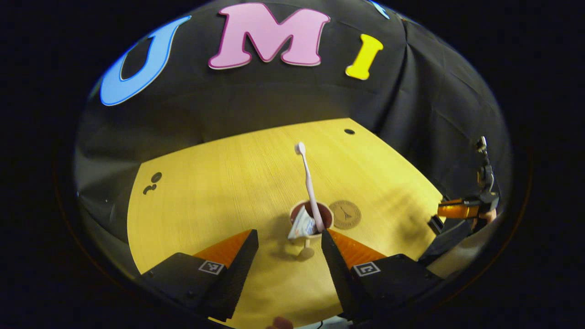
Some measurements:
### How far do you reckon the surface at column 303, row 63 is from the wooden desktop @ column 219, row 192?
roughly 50.5 cm

### How much distance lies between the surface at column 228, row 167 and the surface at column 253, row 200, point to point?
roughly 16.1 cm

### Between the surface at column 347, row 87 and the surface at column 261, row 232, how far is it?
roughly 68.7 cm

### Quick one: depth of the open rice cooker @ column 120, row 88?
no open rice cooker in this image

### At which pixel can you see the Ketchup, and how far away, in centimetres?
no Ketchup in this image

### Tell me the distance from the camera to the round coaster.
roughly 33.6 cm

